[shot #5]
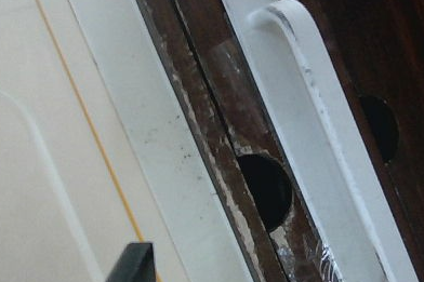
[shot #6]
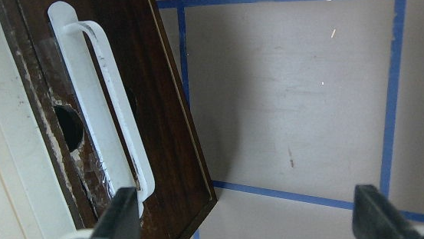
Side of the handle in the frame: left.
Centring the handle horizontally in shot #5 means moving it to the left.
